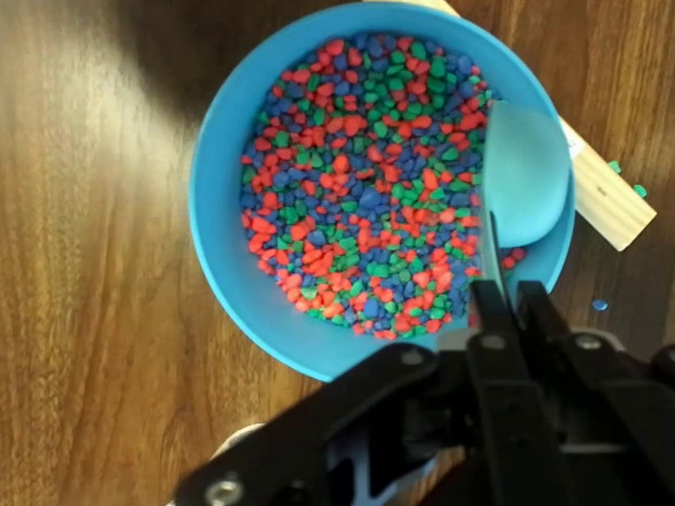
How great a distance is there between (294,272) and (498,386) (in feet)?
0.657

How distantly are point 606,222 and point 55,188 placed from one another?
0.305 metres

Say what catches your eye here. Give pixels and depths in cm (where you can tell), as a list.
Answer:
- blue bowl (245,291): 27.3 cm
- wooden stick (610,201): 31.7 cm
- cereal (366,189): 29.1 cm
- blue measuring spoon (529,175)

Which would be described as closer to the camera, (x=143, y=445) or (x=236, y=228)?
(x=236, y=228)

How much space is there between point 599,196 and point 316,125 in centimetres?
16.8

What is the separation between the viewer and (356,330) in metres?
0.296

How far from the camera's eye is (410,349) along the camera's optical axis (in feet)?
0.400

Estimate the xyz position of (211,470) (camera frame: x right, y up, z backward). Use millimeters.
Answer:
(-19, -34, -91)

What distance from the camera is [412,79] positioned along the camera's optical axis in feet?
0.891

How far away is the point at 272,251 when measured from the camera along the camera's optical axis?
0.293m

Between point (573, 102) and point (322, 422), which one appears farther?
point (573, 102)

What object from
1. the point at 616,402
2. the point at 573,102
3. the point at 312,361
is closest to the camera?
the point at 616,402

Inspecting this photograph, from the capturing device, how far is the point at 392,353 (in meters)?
0.120

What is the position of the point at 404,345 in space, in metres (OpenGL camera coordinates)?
(0.015, -0.020, -0.123)

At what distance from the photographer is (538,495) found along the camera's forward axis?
72 millimetres

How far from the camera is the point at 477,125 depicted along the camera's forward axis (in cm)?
27.2

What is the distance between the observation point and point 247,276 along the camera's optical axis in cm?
28.1

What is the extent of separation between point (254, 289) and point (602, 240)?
20.1cm
